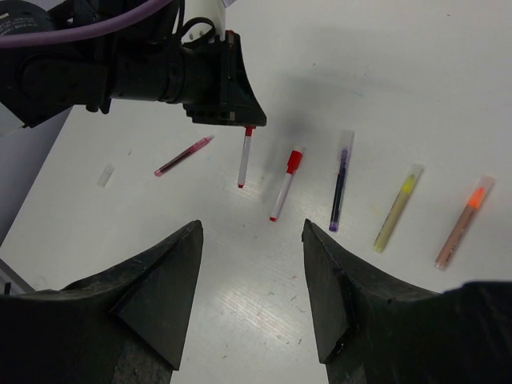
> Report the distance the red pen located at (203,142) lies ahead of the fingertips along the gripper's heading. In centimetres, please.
31.5 cm
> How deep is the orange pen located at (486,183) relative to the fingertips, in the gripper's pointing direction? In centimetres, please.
15.9 cm
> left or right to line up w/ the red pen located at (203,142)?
Left
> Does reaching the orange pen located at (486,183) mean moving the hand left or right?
Right
